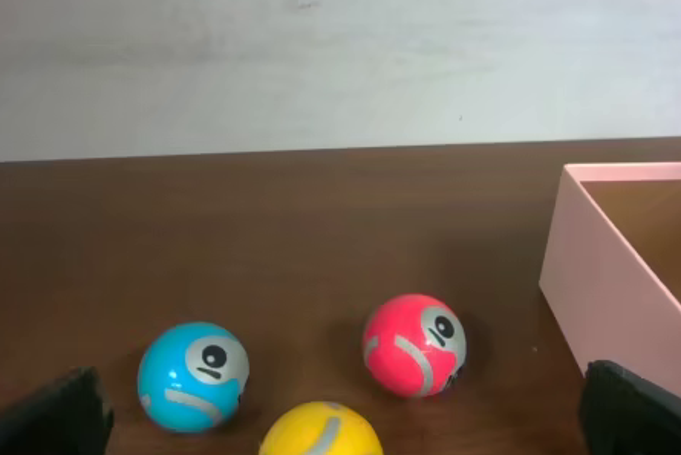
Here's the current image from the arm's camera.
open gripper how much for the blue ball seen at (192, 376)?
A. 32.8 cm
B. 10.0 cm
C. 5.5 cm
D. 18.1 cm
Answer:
C
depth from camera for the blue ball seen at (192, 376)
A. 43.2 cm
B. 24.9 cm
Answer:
B
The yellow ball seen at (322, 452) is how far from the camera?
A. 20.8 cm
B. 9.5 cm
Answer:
A
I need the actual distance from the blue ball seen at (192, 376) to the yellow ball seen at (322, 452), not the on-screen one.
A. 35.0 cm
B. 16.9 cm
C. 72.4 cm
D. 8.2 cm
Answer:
D
